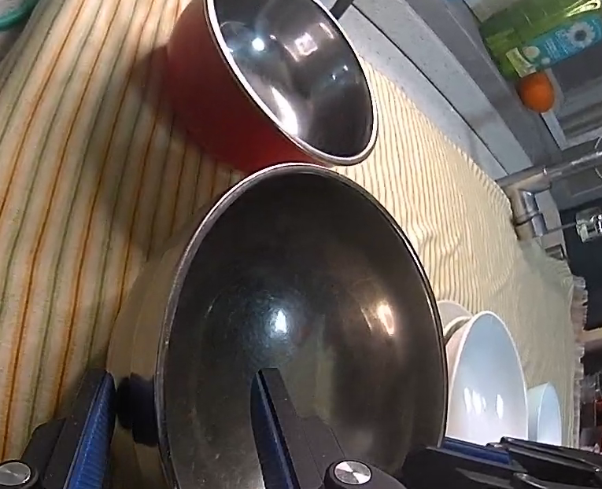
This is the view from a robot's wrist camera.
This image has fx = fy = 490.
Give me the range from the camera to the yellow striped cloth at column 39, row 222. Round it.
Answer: Approximately 16 centimetres
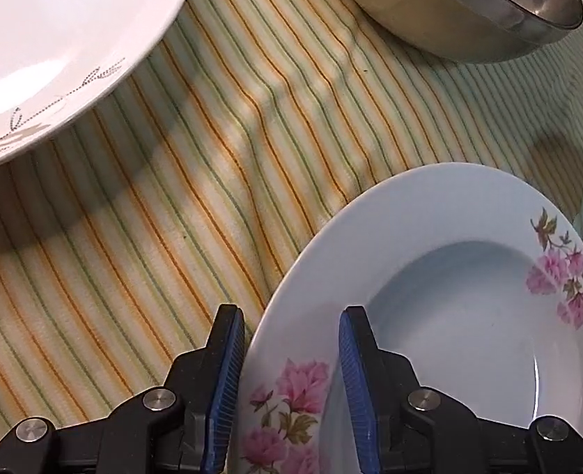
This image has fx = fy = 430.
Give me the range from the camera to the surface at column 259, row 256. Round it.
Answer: Approximately 15 centimetres
